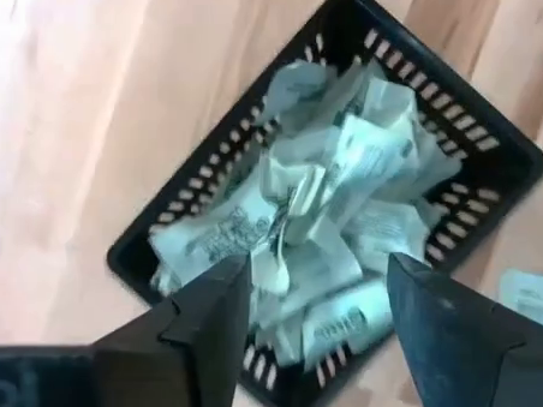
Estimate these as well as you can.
The range from the camera to pixel (491, 252) is 20.5 centimetres.
Pixel (431, 153) is at a depth of 18.7 centimetres.
The segment joining pixel (67, 160) and pixel (79, 311) has a length of 8.6 centimetres.
Between pixel (491, 252) and pixel (431, 153), the distance is 6.8 centimetres.
Of the two, pixel (67, 160) and pixel (341, 87), the farther is pixel (67, 160).
Pixel (79, 311) is at a depth of 22.6 centimetres.
